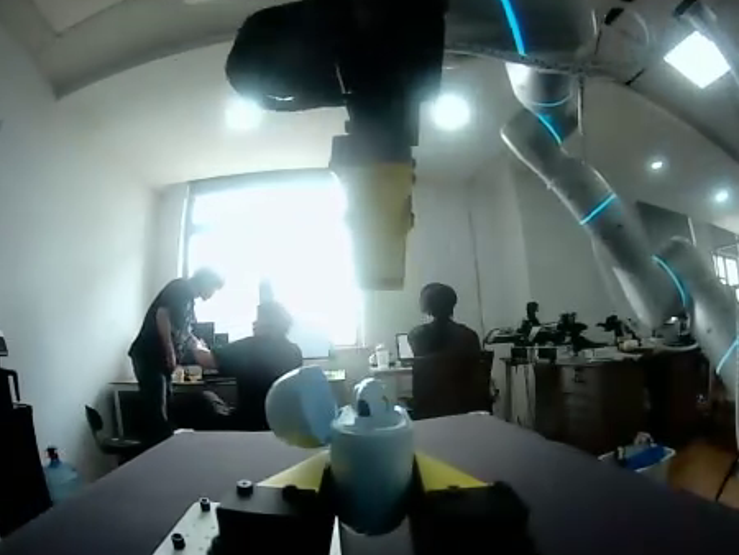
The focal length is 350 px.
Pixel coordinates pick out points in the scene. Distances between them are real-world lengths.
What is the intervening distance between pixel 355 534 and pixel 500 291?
3.07 metres

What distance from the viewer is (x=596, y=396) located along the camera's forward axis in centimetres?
135.6

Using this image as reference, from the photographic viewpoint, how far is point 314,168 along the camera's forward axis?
2.98 meters

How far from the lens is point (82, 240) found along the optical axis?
168.3 centimetres

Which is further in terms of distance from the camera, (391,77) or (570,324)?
(570,324)

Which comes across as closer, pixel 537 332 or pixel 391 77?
pixel 391 77

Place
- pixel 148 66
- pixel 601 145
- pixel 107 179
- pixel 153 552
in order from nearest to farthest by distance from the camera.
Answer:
pixel 153 552
pixel 148 66
pixel 107 179
pixel 601 145

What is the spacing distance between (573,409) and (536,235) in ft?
5.79

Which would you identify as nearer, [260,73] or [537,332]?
[260,73]

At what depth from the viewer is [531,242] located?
283.7 centimetres

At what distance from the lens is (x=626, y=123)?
2218 millimetres

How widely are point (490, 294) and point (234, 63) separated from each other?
10.402 ft

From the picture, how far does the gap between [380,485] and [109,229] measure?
272.1cm

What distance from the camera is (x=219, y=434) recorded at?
0.62 metres

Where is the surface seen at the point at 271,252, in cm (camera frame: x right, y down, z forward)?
(-80.5, -22.3, 278.7)

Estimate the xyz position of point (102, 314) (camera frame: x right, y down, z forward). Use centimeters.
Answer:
(-183.1, 18.2, 184.9)

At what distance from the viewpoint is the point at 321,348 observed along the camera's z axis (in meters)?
2.25

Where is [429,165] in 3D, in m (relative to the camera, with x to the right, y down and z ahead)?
(0.543, -1.046, 3.043)

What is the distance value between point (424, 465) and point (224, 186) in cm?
320.4

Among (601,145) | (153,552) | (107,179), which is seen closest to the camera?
(153,552)

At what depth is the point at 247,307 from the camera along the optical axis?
2672mm

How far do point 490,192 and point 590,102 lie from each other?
1.36 metres

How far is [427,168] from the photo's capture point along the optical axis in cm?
309.7
